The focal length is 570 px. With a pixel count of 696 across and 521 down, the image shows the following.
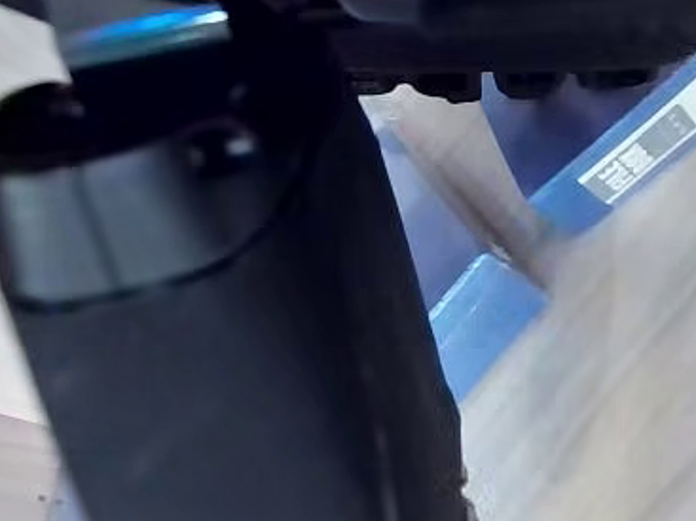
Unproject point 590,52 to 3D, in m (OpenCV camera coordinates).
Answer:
(0.029, -0.025, 0.065)

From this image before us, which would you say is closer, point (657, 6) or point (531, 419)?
point (657, 6)

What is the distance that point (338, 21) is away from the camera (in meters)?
0.064

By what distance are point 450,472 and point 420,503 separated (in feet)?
0.050

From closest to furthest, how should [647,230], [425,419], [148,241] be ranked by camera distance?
[148,241] < [425,419] < [647,230]

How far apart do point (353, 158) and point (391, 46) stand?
19 mm

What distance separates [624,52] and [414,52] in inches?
1.03

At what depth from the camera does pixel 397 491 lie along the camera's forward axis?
6.3 centimetres

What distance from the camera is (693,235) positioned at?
0.560 ft

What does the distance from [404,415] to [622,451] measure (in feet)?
0.447

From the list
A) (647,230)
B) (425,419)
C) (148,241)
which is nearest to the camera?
(148,241)

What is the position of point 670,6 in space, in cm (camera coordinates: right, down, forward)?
(3.3, -2.6, 5.3)

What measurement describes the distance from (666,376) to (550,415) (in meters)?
0.042

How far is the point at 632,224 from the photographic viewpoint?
189 millimetres

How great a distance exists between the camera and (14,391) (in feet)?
1.393

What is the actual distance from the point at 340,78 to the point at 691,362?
0.152 m

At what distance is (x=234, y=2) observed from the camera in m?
0.055

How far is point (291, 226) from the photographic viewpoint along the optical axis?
0.050 metres

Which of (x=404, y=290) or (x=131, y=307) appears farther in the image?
(x=404, y=290)

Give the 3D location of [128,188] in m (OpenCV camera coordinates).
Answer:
(-0.016, -0.005, 0.046)

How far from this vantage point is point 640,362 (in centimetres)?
17.4

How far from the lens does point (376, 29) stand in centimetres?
6.5

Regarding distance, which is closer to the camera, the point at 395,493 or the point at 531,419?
the point at 395,493
